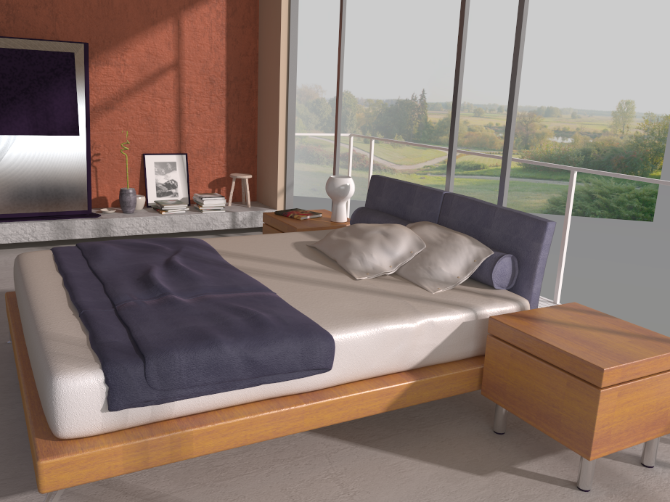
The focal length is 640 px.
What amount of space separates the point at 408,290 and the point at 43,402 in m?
1.73

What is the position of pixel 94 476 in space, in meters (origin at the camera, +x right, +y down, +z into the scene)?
(-0.83, 0.77, 2.21)

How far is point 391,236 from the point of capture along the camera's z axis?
3.59 m

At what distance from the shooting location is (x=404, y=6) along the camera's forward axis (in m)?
22.2

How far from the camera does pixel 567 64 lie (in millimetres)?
21611

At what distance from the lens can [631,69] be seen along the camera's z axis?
21.3 meters

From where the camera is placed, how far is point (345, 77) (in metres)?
23.1

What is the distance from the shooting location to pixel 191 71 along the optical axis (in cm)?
671

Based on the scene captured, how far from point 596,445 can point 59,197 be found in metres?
5.10

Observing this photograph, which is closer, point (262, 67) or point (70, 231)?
point (70, 231)

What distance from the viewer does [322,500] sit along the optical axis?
2.46 metres

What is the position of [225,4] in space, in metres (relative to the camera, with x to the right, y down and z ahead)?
(-1.14, -2.56, 6.72)

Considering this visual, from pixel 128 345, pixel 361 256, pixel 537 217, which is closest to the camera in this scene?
pixel 128 345

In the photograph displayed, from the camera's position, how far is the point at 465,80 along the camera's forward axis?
2233 centimetres

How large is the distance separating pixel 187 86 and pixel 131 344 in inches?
191

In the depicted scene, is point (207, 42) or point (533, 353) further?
point (207, 42)

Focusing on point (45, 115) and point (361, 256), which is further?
point (45, 115)

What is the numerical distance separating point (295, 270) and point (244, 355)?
3.76 ft

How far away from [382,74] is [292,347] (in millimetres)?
21424

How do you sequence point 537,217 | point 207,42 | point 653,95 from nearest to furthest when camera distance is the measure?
point 537,217, point 207,42, point 653,95

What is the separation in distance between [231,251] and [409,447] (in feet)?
5.37

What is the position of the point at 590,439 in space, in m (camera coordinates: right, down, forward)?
(0.98, 0.72, 2.46)

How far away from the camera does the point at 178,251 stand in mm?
3661
